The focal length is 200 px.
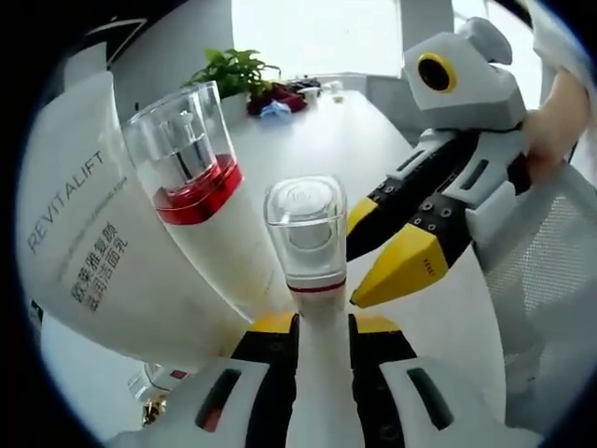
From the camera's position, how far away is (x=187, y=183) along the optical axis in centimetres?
6.1

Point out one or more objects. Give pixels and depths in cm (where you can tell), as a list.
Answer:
- slim clear-capped bottle (308,252)
- mesh chair (550,280)
- potted plant (231,71): 52.0 cm

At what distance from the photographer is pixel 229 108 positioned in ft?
1.978

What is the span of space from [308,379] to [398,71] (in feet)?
7.509

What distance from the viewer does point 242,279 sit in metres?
0.093

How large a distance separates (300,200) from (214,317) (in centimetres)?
6.2

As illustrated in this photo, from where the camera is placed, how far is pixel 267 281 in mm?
116

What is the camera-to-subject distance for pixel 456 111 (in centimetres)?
8.3

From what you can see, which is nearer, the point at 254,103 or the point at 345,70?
the point at 254,103

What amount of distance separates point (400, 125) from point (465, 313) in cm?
136.4

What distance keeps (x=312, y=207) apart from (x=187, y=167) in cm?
5.0

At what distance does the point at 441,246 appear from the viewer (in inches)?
2.92

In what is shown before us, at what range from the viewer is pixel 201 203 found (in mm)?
64

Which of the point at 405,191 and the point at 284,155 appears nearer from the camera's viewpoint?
the point at 405,191

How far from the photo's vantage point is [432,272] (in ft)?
0.259

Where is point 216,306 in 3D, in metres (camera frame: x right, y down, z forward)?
(-0.044, 0.034, 0.074)

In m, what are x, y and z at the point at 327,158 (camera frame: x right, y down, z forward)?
(0.020, -0.136, 0.358)

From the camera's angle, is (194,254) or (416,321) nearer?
(194,254)
